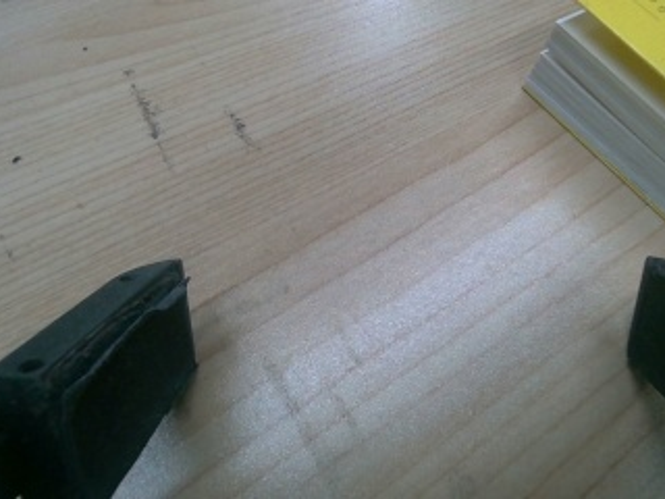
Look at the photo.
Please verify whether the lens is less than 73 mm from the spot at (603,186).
no
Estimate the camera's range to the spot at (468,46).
The camera is 135 mm from the spot at (468,46).
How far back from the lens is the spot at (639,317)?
I'd estimate 80 mm.
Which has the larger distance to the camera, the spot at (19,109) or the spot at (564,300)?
The spot at (19,109) is the more distant one.
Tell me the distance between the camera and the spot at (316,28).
Around 143 mm.
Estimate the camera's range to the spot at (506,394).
91 mm or so.
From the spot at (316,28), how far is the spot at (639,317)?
The distance is about 121 mm.
